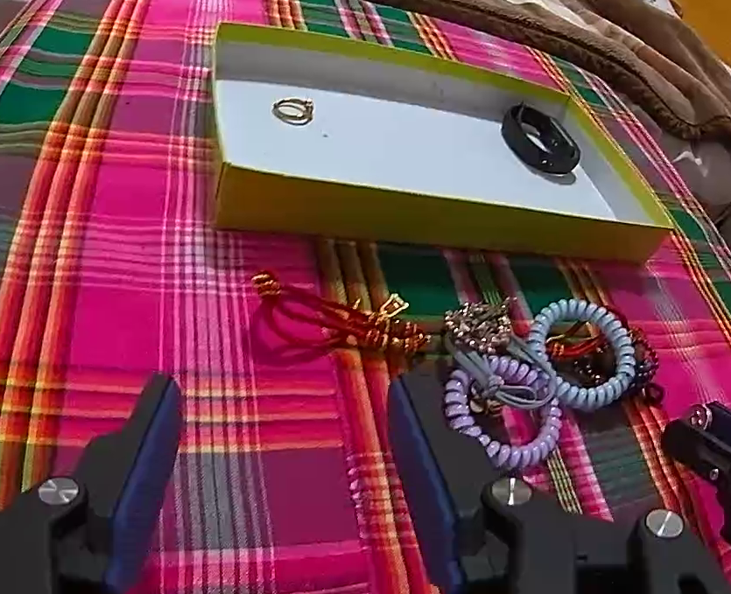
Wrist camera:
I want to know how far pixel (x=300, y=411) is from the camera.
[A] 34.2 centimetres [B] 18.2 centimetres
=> B
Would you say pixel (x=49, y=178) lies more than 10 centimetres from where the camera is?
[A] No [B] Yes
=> B
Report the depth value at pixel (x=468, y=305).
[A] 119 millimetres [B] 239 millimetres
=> B
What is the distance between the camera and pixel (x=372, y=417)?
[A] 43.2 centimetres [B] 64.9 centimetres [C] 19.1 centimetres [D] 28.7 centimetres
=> C
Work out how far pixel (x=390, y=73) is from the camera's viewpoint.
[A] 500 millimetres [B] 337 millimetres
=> B
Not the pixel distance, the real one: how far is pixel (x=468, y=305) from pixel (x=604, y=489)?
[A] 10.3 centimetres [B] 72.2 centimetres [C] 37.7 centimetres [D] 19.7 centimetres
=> A
